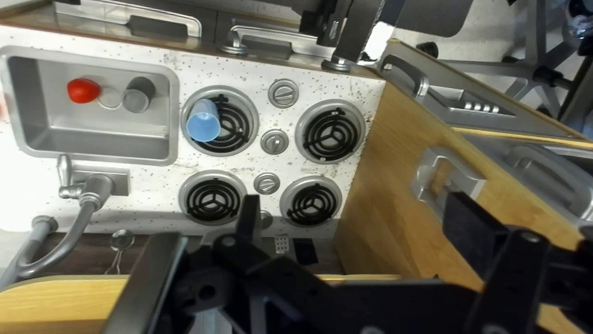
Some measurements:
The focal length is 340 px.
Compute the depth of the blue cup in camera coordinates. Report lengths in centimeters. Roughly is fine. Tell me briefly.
49 cm from the camera.

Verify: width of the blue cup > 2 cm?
yes

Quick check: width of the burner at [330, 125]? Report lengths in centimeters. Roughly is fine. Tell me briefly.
Roughly 13 cm.

